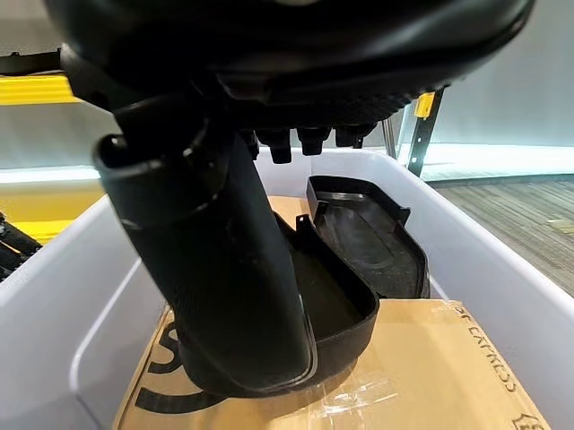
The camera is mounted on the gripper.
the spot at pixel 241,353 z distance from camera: 8 cm
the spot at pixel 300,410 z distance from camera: 17 cm
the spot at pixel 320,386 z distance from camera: 19 cm
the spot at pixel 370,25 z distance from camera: 4 cm
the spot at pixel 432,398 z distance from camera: 18 cm
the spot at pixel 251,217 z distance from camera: 6 cm
